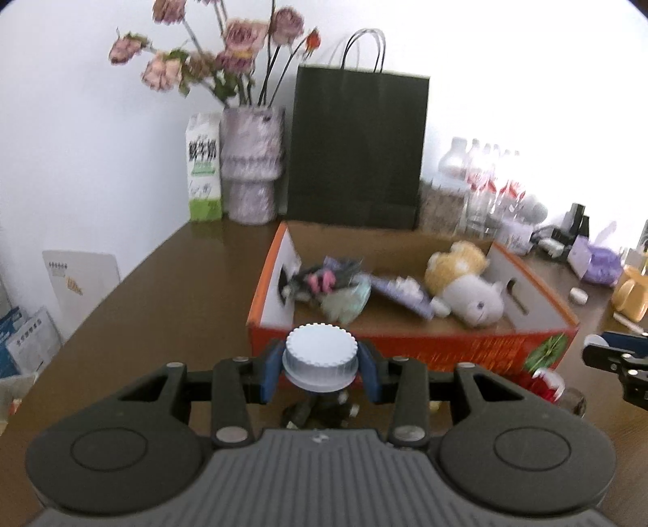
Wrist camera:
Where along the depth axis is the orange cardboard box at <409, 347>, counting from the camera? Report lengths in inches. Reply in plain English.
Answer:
The orange cardboard box at <409, 347> is at a depth of 8.8 in.
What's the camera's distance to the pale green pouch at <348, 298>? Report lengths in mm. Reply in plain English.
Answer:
The z-distance from the camera to the pale green pouch at <348, 298> is 318 mm.
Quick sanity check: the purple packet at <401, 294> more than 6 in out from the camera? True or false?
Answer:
True.
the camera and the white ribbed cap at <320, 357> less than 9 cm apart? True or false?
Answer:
False.
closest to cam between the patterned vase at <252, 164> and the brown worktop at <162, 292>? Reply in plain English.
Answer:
When the patterned vase at <252, 164> and the brown worktop at <162, 292> are compared by distance to the camera, the closer is the brown worktop.
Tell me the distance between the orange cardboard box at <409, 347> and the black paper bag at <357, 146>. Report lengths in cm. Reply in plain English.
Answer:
The real-world distance between the orange cardboard box at <409, 347> and the black paper bag at <357, 146> is approximately 42.8 cm.
